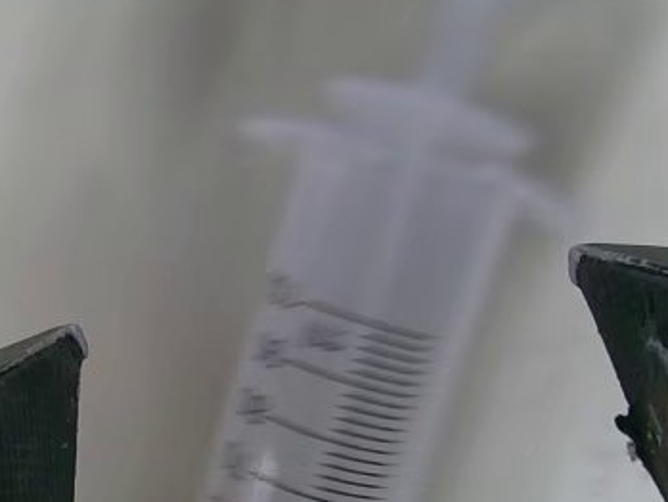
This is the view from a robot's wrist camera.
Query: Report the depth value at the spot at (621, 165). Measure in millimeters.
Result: around 132 mm
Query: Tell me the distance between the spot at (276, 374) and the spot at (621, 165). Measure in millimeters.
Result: around 67 mm
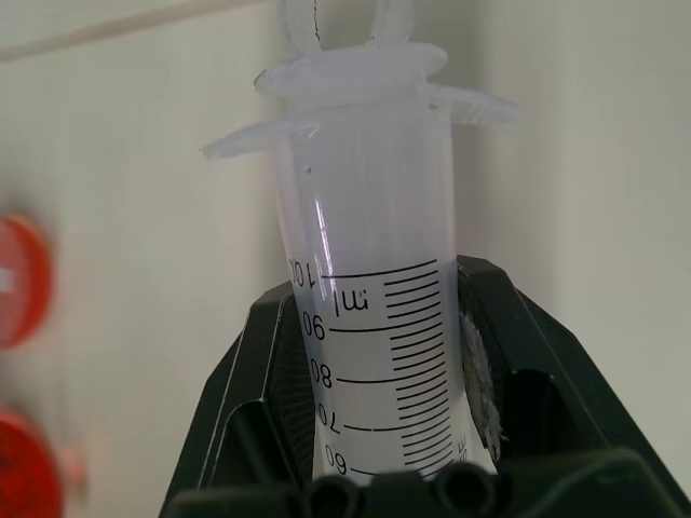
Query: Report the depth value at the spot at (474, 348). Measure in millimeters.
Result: around 75 mm
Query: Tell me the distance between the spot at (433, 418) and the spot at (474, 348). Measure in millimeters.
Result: around 18 mm
